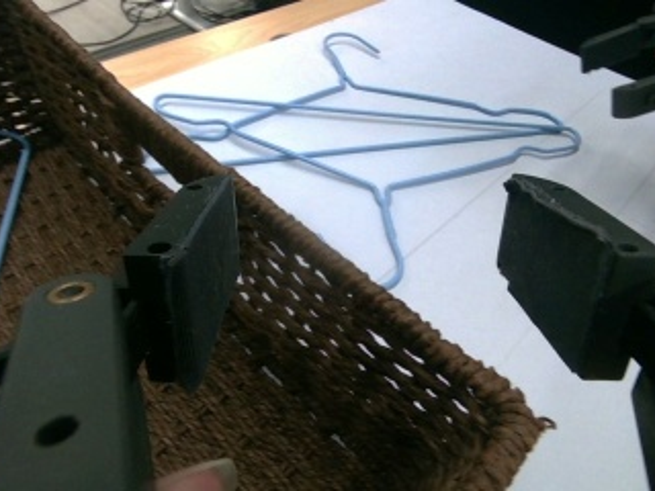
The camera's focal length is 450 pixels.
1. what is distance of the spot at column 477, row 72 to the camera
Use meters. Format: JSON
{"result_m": 0.494}
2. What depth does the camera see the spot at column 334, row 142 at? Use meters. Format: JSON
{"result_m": 0.391}
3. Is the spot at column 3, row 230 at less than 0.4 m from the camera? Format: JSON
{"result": true}
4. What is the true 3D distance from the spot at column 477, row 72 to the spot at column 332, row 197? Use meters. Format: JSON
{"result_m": 0.273}
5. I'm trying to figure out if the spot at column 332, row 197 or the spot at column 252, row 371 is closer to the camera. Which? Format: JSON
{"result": "spot at column 252, row 371"}
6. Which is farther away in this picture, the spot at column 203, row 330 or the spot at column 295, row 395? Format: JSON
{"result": "spot at column 295, row 395"}
